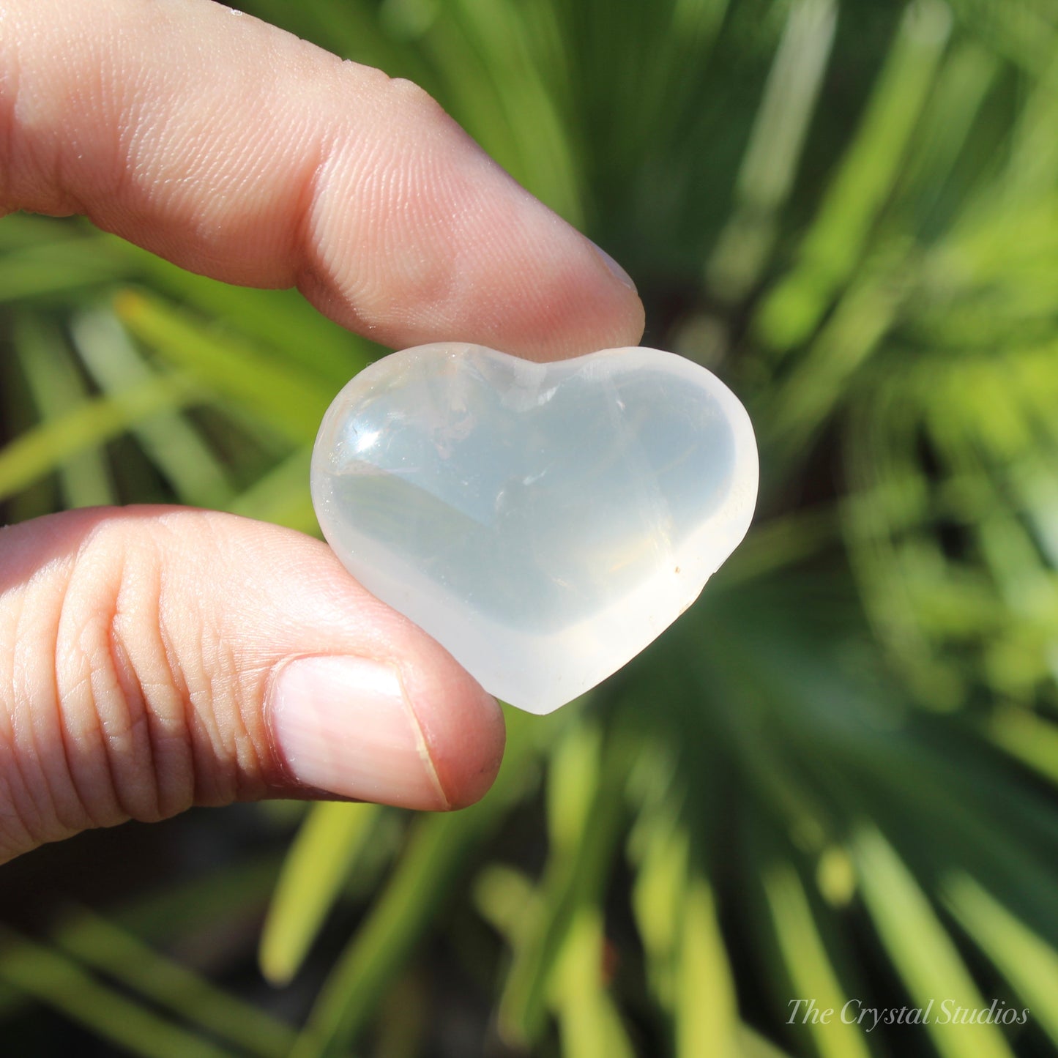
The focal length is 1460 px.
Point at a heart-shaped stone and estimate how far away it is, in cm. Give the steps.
Location: (534, 504)
Edge pixels: (312, 495), (750, 511)
Apparent size = √((750 - 312)² + (511 - 495)²) = 438 px
Real size ≈ 3.5 cm
Distance = focal length × real size / apparent size = 1460 × 3.5 / 438 = 11.7 cm
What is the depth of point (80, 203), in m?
0.126
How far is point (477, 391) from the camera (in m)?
0.117
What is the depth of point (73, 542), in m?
0.114
